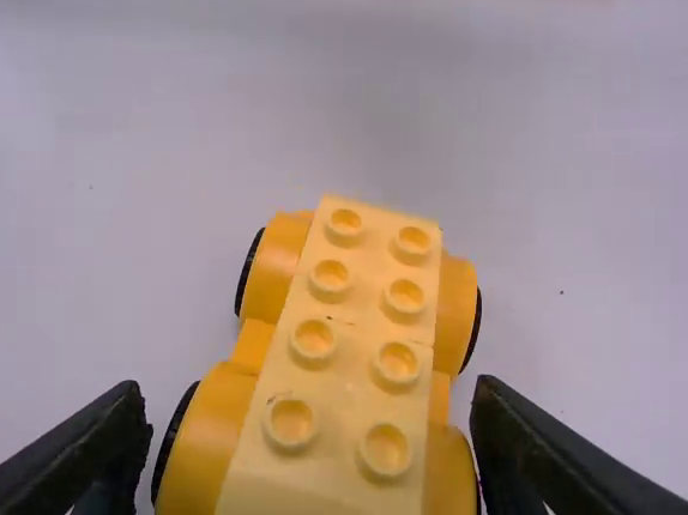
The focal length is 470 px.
Lateral shift needed to align the end effector with the yellow block at (332, 443) (centimetres)?

0.4 cm to the right.

